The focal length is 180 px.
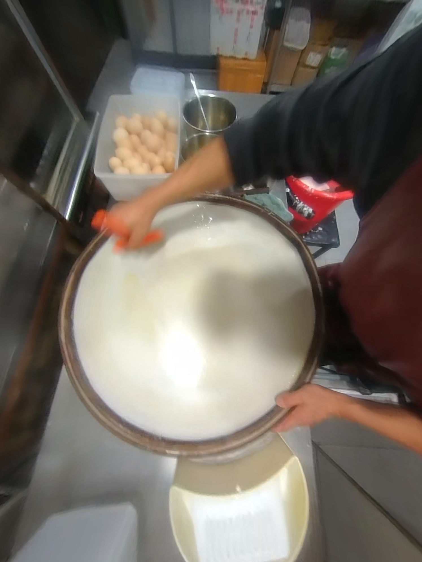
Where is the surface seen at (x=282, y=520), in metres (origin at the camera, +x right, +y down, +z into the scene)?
(0.133, 0.444, 0.329)

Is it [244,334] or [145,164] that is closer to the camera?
[244,334]

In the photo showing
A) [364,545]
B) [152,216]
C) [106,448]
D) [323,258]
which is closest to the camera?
[152,216]

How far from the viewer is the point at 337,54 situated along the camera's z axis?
143.2 centimetres

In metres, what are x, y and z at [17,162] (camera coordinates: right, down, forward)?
(-0.665, -0.408, 0.609)

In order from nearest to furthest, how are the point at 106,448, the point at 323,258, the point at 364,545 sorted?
1. the point at 106,448
2. the point at 364,545
3. the point at 323,258

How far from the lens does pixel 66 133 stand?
0.808 meters

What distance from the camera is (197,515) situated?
31.3cm

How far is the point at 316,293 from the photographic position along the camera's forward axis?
0.459 metres

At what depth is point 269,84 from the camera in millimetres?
1654

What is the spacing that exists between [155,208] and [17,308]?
1.627 ft

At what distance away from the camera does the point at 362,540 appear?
496 millimetres

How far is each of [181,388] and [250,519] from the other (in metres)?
0.251

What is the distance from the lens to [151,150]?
60.4 centimetres

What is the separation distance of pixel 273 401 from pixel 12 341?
2.164 feet

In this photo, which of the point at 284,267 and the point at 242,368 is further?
the point at 284,267

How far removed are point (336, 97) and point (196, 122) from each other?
615 millimetres

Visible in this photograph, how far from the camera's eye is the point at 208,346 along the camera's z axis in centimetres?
46.1

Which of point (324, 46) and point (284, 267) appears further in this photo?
point (324, 46)

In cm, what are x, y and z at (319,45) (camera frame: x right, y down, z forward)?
(84.3, -183.0, 137.6)

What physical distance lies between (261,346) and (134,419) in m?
0.322

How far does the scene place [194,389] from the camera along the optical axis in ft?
1.336

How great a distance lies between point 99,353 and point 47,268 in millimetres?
356
